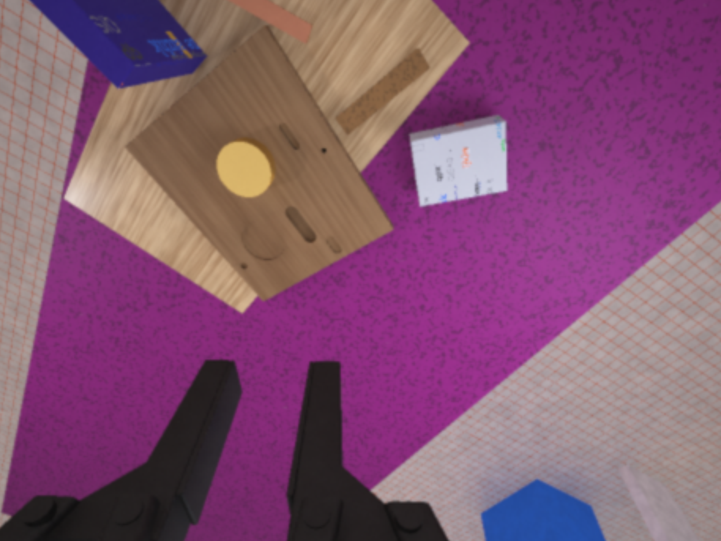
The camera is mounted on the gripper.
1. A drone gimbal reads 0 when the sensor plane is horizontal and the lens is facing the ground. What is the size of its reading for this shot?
30°.
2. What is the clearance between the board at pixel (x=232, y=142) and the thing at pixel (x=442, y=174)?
36mm.
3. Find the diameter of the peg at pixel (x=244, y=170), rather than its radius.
49mm.
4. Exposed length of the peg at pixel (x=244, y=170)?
17mm.
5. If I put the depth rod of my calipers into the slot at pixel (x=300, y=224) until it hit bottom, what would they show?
8mm.
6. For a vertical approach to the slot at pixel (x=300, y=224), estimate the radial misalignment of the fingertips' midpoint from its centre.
107mm.
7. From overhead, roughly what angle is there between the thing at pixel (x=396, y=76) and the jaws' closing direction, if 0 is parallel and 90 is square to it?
38°.
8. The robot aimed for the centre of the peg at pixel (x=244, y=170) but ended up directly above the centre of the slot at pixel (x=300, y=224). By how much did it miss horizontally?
73mm.
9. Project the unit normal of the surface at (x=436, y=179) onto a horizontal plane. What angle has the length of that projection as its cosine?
90°.
